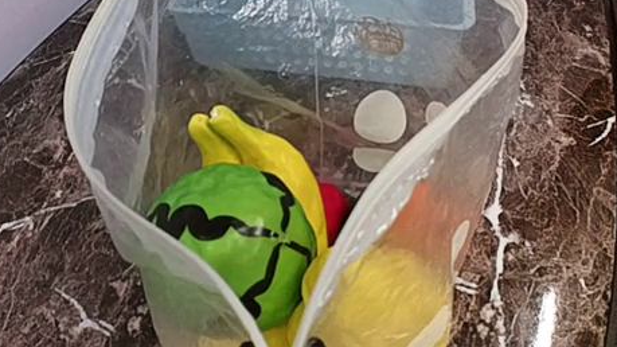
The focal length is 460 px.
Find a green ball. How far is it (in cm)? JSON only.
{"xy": [237, 215], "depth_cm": 17.1}
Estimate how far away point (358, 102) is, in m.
0.24
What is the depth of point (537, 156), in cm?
36.1
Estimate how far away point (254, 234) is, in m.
0.17
